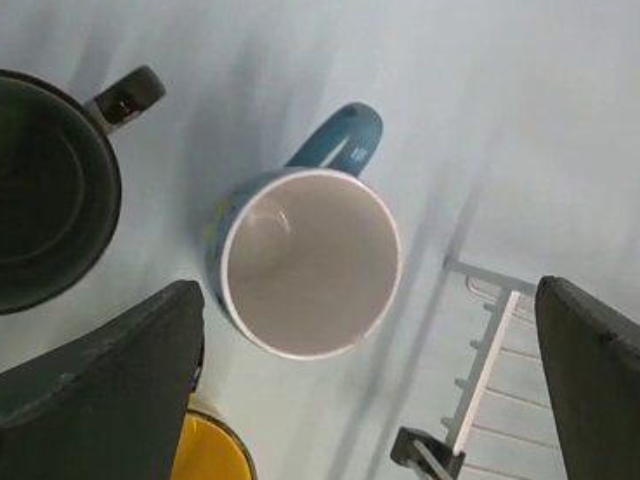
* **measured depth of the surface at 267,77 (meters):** 0.375
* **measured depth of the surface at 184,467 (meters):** 0.312
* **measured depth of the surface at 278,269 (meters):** 0.378
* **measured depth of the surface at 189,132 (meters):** 0.362
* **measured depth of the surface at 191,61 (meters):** 0.358
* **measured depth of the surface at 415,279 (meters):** 0.426
